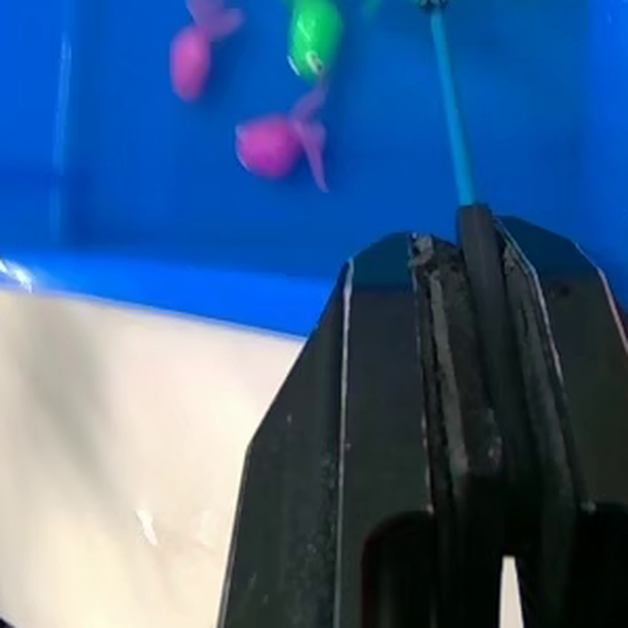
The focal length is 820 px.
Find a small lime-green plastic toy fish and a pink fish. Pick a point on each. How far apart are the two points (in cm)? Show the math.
Small lime-green plastic toy fish: at (317, 19), depth ≈ 22.1 cm
Pink fish: at (214, 19), depth ≈ 26.0 cm
Gap across the image ≈ 3.9 cm
Depth gap = 26.0 - 22.1 = 3.9 cm
Straight-line distance = √(gap across the image² + depth gap²) = √(3.9² + 3.9²) = 5.5 cm
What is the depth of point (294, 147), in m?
0.23
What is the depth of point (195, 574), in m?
0.28
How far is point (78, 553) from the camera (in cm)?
33.9
